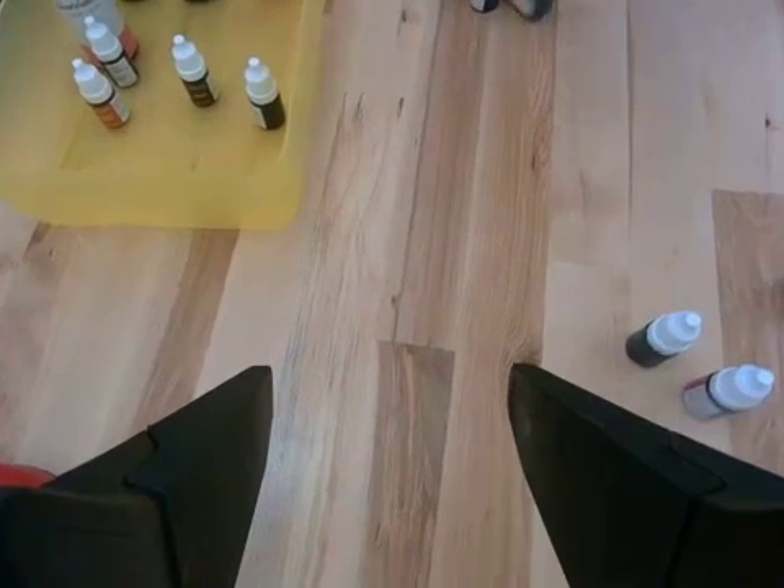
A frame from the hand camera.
Q: Measure the sideways offset of the dark food coloring bottle near (x=191, y=71) from the jaws.
A: It comes to 10.4 cm to the left.
Q: The gripper needs to line up with the yellow tray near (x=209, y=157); what side-to-side move does that take?
A: 9.7 cm to the left or so.
Q: To get the dark food coloring bottle near (x=191, y=71) straight ahead of the gripper, up or down in its camera view?
A: Head up to aim at the dark food coloring bottle near (x=191, y=71).
